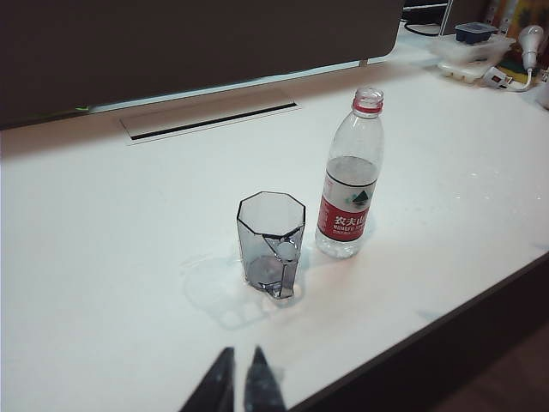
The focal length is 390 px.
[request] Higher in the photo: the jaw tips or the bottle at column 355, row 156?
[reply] The bottle at column 355, row 156
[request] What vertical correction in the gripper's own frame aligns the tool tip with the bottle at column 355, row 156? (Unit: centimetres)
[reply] Down by 8 cm
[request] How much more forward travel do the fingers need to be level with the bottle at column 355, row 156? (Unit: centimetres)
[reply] 35 cm
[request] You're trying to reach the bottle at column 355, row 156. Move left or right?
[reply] Right
